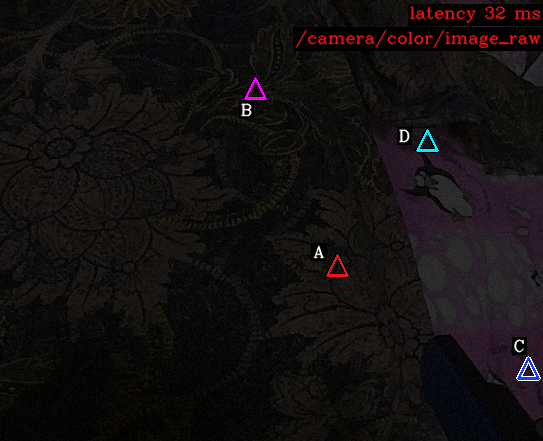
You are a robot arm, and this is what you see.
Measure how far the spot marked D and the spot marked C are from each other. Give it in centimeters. Approx. 17.6 centimetres.
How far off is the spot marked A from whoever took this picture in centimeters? Approx. 20.4 centimetres.
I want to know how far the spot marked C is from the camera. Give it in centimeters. Approx. 24.2 centimetres.
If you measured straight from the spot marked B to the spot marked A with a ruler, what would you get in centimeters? Approx. 12.2 centimetres.
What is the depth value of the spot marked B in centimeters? Approx. 25.7 centimetres.
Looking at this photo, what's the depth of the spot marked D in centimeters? Approx. 29.9 centimetres.
